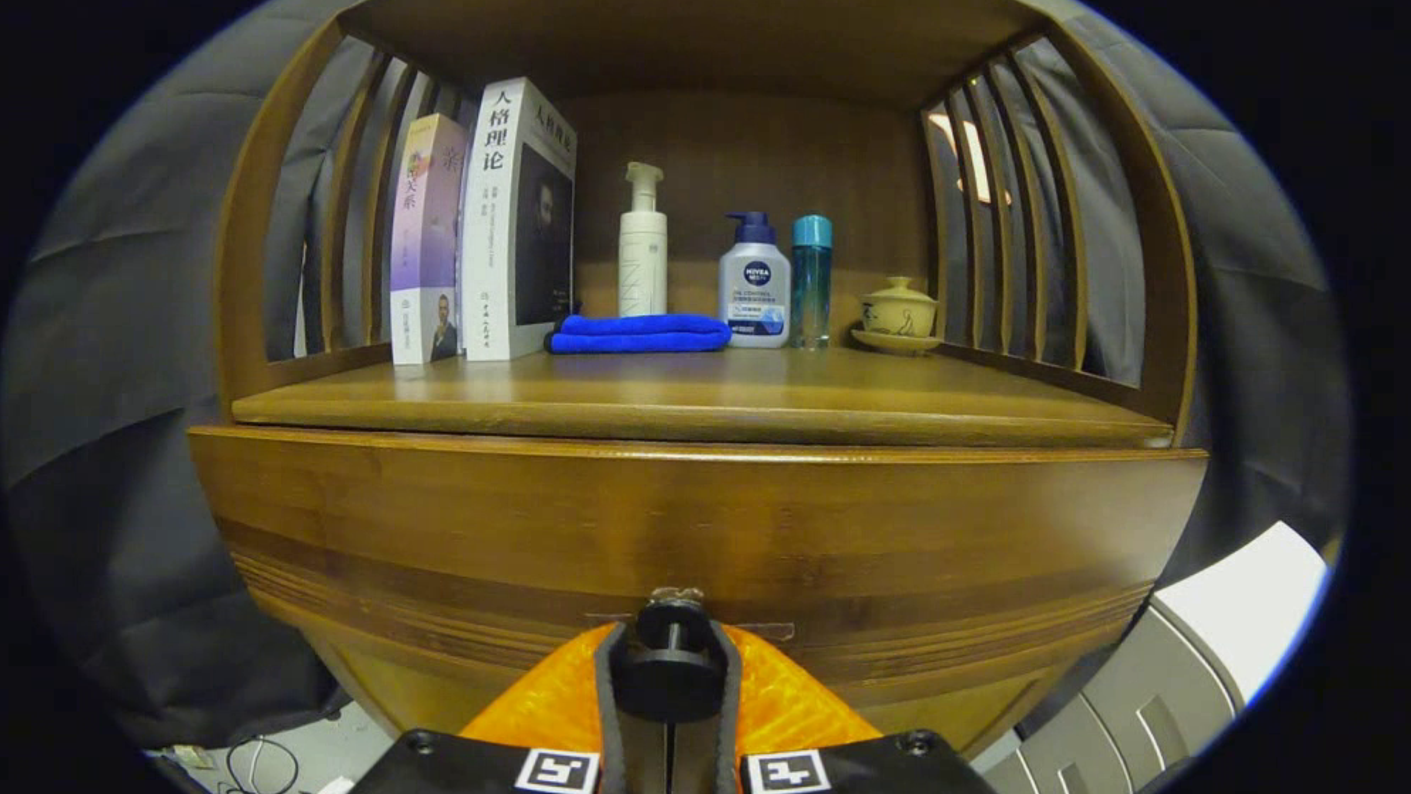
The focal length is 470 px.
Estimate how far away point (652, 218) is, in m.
0.361
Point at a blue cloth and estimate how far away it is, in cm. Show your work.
Location: (657, 333)
Edge pixels: (549, 335), (730, 332)
Apparent size = sqrt((730 - 549)^2 + (335 - 332)^2) = 181 px
Actual size ≈ 13.6 cm
Distance from the camera = focal length * actual size / apparent size = 470 * 13.6 / 181 = 35.3 cm
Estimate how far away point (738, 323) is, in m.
0.375
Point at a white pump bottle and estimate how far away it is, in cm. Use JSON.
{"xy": [645, 223], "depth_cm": 36.1}
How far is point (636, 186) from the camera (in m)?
0.359
